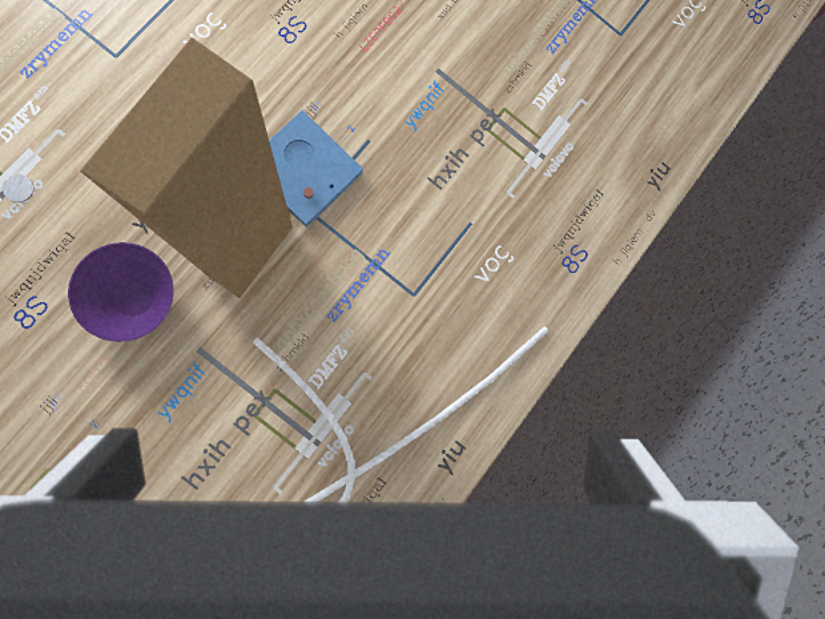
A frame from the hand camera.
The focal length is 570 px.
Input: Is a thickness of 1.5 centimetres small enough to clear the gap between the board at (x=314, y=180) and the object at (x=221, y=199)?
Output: No
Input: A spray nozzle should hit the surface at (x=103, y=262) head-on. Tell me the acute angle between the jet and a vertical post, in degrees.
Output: 52°
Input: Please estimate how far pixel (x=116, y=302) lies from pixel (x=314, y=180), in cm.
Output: 20.0 centimetres
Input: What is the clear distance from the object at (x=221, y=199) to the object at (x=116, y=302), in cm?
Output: 2.3 centimetres
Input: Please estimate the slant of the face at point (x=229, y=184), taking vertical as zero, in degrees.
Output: 0°
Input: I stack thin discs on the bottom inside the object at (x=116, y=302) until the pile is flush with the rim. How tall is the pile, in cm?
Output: 2.8 centimetres
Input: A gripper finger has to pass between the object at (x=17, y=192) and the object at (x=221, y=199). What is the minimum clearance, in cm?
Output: 16.3 centimetres
